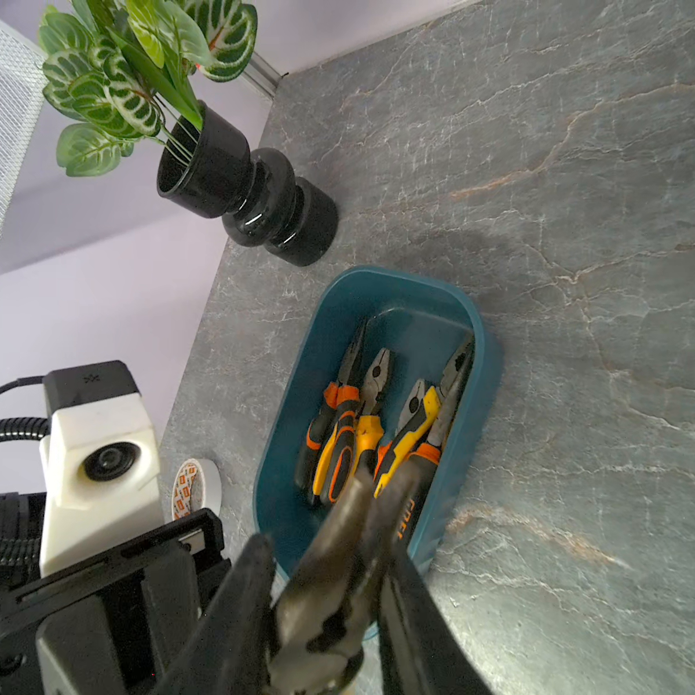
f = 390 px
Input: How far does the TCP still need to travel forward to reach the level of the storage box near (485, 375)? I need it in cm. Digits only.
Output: 15.5
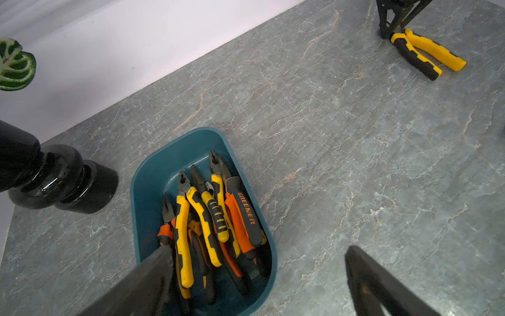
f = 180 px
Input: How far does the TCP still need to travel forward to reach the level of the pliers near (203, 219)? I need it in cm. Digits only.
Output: 11.4
